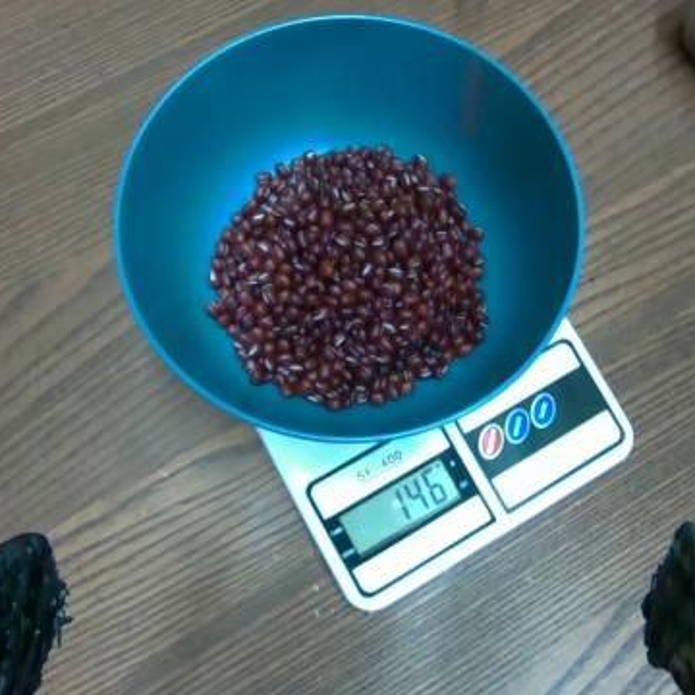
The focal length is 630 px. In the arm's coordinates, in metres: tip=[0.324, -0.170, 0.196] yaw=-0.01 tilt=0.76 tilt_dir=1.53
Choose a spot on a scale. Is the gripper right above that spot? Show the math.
Scale: at (406, 500)
Where the gripper would land: (351, 554)
Error right in the picture: about 0.024 m
Error up in the picture: about 0.023 m
Picture right, in the arm's axes = (cos(yaw), sin(yaw)) = (cos(-0.01), sin(-0.01)) = (1.000, -0.010)
Picture up, in the arm's axes = (-sin(yaw), cos(yaw)) = (0.010, 1.000)
Move = error right * picture right + error up * picture up = 0.024 * (1.000, -0.010) + 0.023 * (0.010, 1.000) = (0.024, 0.023) m
New position = tip + move = (0.324, -0.170) + (0.024, 0.023) = (0.348, -0.147) m
Length of the move = sqrt(0.024^2 + 0.023^2) = 0.033 m
Lined up (within 0.02 m)? 0.033 >= 0.02, so no
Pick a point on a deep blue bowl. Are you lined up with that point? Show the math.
Deep blue bowl: at (329, 83)
Where the gripper would land: (351, 554)
Error right in the picture: about -0.013 m
Error up in the picture: about 0.195 m
Picture right, in the arm's axes = (cos(yaw), sin(yaw)) = (cos(-0.01), sin(-0.01)) = (1.000, -0.010)
Picture up, in the arm's axes = (-sin(yaw), cos(yaw)) = (0.010, 1.000)
Move = error right * picture right + error up * picture up = -0.013 * (1.000, -0.010) + 0.195 * (0.010, 1.000) = (-0.011, 0.195) m
New position = tip + move = (0.324, -0.170) + (-0.011, 0.195) = (0.313, 0.025) m
Length of the move = sqrt((-0.011)^2 + 0.195^2) = 0.195 m
Lined up (within 0.02 m)? 0.195 >= 0.02, so no
